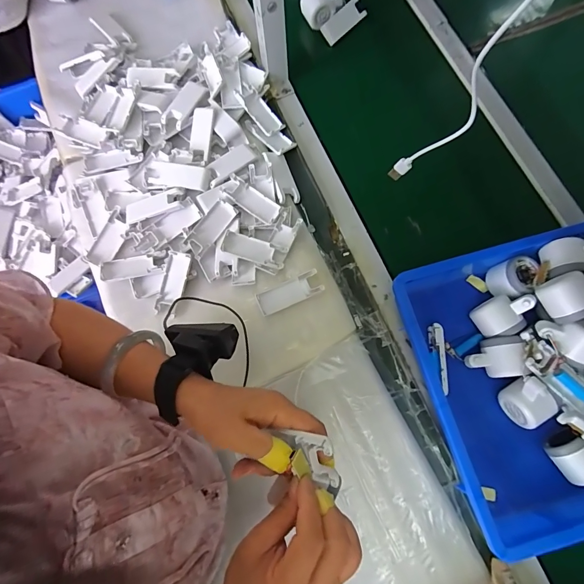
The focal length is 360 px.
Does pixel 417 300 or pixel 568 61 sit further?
pixel 568 61

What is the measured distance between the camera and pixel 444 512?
48.1cm

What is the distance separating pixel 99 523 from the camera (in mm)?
239

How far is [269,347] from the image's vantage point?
1.778 ft

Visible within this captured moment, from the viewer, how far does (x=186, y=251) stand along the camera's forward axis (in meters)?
0.580

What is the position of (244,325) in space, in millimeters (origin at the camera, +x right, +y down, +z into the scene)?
(-74, 52, 548)

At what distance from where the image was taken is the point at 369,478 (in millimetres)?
505

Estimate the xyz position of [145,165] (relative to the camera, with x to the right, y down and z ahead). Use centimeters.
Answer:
(-24.8, -21.4, 60.0)

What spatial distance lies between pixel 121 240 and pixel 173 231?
8.8 centimetres

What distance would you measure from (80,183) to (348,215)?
0.456 metres

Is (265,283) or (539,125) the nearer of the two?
(265,283)

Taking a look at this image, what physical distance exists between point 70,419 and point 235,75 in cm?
63.4

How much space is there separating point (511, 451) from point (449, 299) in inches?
9.06

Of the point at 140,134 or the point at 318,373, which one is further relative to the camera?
the point at 140,134

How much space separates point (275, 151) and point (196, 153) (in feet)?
0.451

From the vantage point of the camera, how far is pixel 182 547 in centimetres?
28.7

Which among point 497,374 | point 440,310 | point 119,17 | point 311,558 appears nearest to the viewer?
point 311,558

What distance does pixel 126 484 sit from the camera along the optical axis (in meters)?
0.263

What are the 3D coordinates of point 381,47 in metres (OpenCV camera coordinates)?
(0.177, -0.486, 0.705)

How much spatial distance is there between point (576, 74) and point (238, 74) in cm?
69.3

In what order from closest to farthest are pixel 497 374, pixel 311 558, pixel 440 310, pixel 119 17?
pixel 311 558 < pixel 497 374 < pixel 440 310 < pixel 119 17

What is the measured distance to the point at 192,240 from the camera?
56.7 centimetres

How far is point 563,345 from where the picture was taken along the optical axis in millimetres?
472
